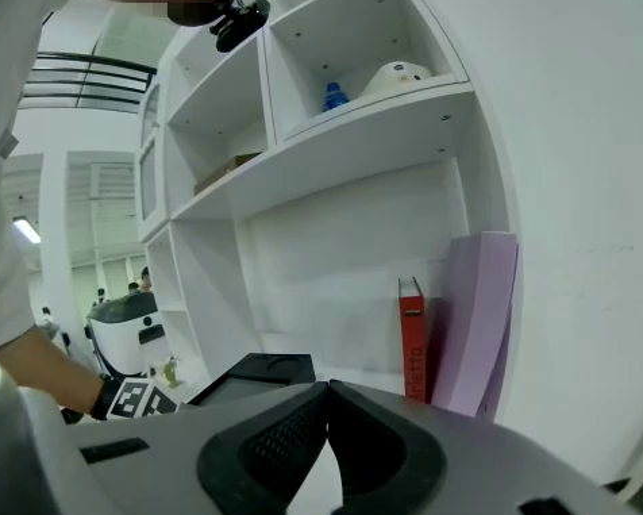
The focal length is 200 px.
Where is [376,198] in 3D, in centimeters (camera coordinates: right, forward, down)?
(13.6, 49.7, -15.1)

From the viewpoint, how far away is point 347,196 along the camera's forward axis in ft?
1.743

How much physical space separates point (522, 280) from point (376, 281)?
0.361 metres

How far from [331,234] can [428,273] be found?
0.276 meters

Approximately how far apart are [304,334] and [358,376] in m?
0.237

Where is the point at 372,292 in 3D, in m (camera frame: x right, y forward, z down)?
(0.135, 0.525, 0.093)

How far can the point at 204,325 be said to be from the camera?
0.541 m

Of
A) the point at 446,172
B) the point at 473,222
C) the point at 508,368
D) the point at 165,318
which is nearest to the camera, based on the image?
the point at 508,368

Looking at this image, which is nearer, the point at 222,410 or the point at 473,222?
the point at 222,410

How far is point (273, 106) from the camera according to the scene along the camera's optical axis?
0.305m

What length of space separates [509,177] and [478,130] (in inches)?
3.37

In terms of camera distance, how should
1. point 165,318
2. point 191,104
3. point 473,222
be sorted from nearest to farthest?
point 473,222 < point 191,104 < point 165,318

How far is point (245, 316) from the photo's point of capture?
677mm

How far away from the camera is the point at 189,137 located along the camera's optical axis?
1.865 feet

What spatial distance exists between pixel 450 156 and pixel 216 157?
0.727 m

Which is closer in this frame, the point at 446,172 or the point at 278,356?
the point at 446,172

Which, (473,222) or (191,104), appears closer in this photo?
(473,222)

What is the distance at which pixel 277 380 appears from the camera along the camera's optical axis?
1.333 feet

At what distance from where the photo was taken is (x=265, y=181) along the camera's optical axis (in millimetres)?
421

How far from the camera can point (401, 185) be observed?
1.517 ft

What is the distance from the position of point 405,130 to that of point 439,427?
1.170 feet

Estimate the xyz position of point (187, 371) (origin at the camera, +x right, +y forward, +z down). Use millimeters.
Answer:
(-444, 540, 360)

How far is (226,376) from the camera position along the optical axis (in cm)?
44.1
